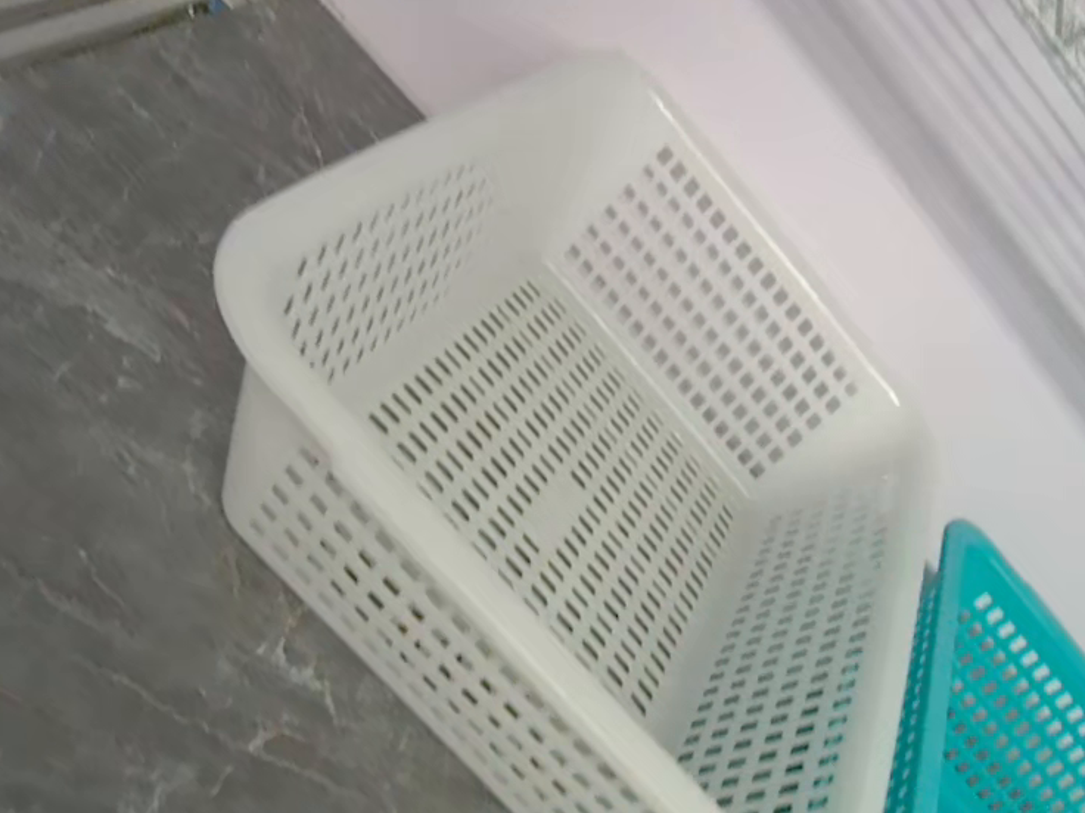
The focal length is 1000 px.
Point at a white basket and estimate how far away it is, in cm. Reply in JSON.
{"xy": [578, 461], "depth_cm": 49.0}
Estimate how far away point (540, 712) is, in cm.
30.4
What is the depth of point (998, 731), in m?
0.568
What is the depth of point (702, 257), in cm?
53.8
